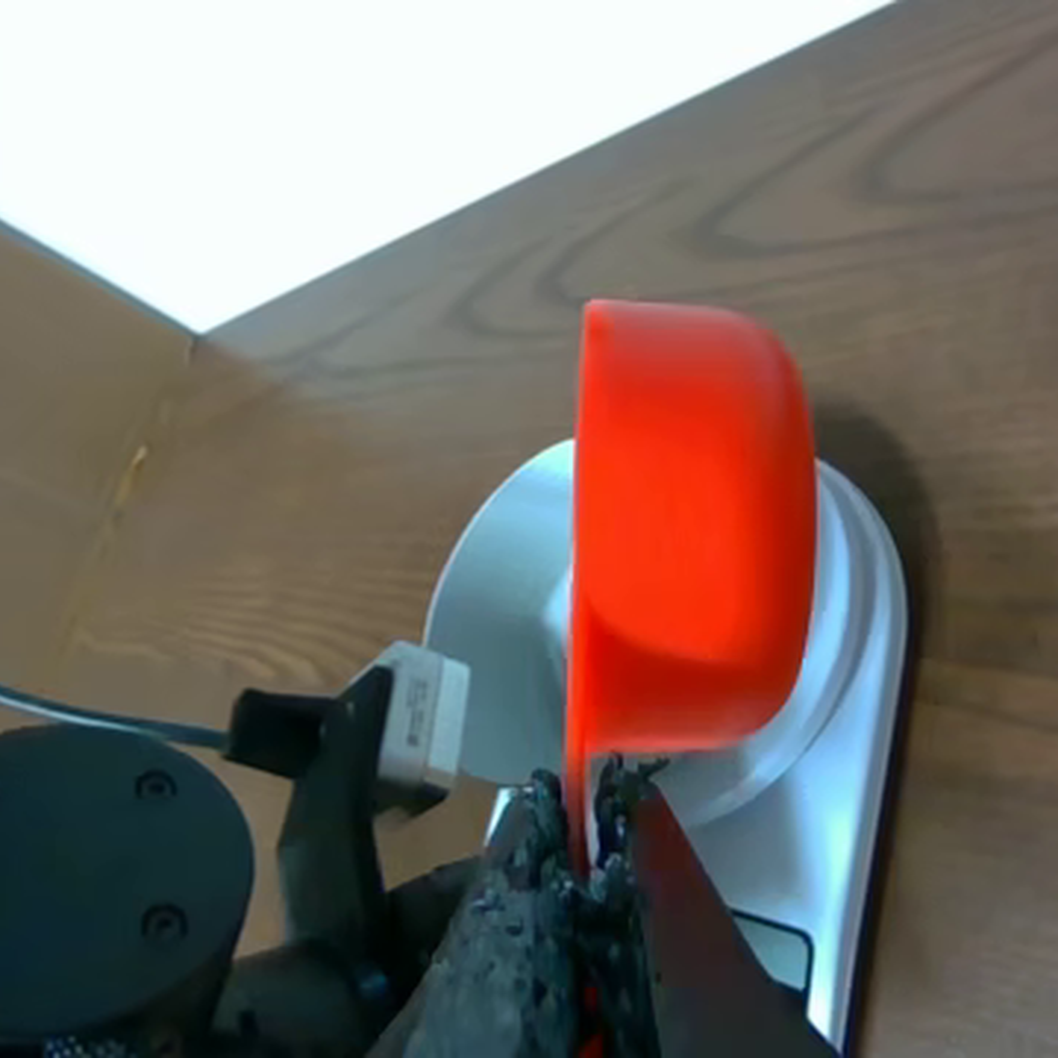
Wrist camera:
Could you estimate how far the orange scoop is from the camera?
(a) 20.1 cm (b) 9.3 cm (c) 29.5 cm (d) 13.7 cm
b
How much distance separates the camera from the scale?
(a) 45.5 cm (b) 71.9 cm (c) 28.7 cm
c
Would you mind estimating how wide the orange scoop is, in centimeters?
2.4 cm.
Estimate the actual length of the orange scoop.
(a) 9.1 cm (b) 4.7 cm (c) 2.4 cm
b
